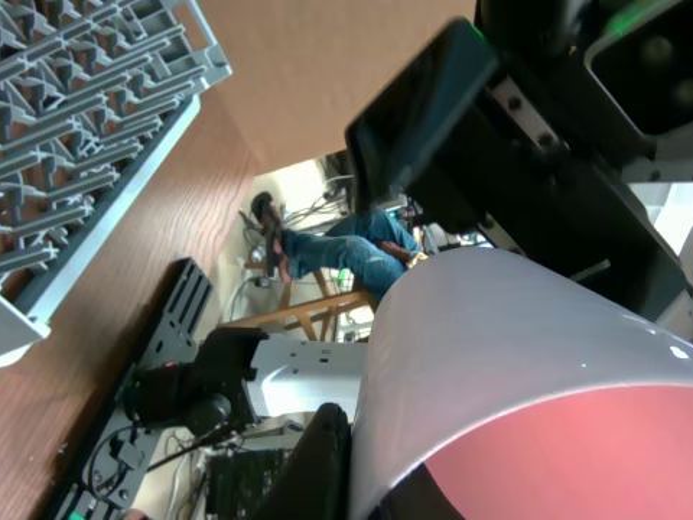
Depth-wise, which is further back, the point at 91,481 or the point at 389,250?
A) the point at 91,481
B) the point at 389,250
B
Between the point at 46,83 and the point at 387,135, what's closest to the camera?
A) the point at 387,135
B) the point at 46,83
A
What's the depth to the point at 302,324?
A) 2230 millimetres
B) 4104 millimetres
A
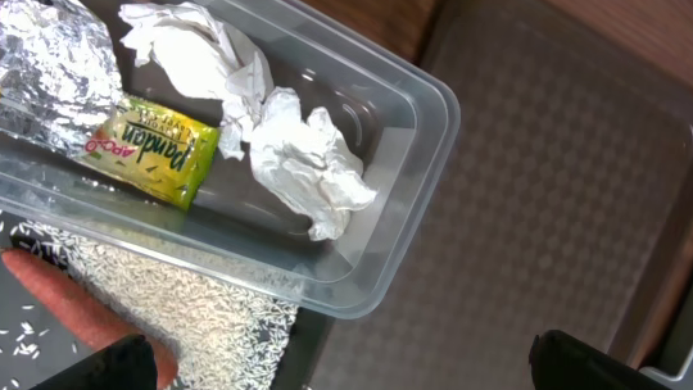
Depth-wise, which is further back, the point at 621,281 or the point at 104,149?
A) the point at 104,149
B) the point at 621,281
B
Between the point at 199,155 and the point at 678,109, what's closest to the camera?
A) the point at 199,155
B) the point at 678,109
A
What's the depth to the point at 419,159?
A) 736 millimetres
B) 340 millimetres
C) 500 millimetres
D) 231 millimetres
D
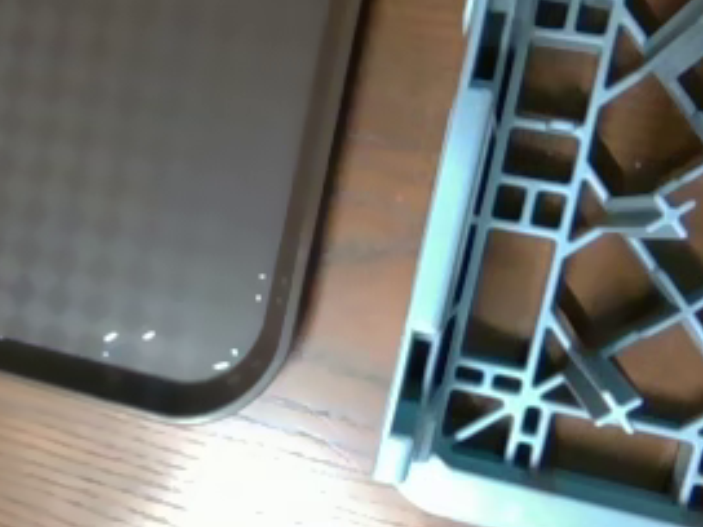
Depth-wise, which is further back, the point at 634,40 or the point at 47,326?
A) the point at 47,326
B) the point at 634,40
A
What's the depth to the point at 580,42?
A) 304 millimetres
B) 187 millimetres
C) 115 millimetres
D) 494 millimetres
A
